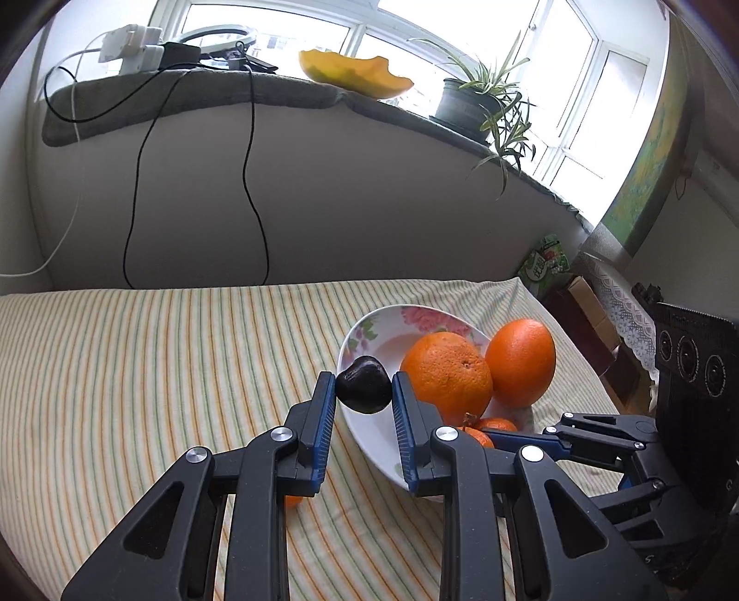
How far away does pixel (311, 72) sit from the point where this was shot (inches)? 13 inches.
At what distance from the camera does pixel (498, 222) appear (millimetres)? 616 millimetres.
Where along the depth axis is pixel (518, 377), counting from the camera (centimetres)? 18 centimetres.
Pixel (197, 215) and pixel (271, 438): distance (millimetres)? 367 millimetres.
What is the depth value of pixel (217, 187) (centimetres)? 32 centimetres.
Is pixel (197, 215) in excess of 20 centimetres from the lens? Yes.
